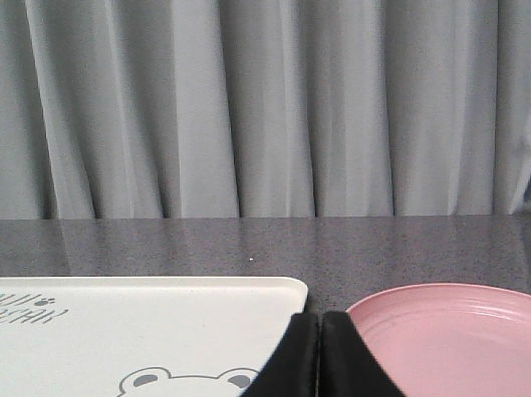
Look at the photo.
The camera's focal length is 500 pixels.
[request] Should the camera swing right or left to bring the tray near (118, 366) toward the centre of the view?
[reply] Left.
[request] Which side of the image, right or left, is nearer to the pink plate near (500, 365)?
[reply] Right.
